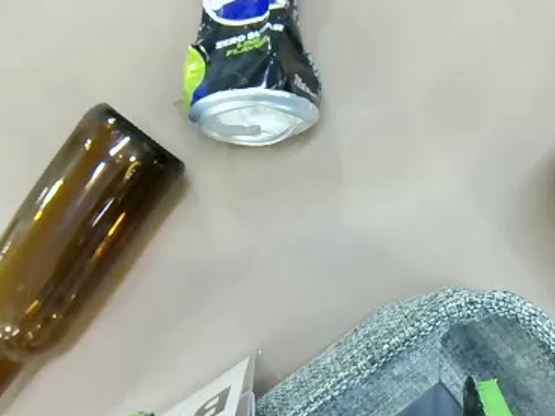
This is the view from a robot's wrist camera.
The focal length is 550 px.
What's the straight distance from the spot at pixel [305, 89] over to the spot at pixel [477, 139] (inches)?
It's about 3.4 in.
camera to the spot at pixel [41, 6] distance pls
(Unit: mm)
Approximately 311 mm.
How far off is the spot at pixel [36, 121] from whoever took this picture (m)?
Approximately 0.293 m.
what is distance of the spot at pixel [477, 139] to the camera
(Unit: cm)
24.8 cm from the camera.
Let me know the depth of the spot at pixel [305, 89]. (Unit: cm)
Approximately 22.8 cm.
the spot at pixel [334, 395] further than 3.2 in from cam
yes
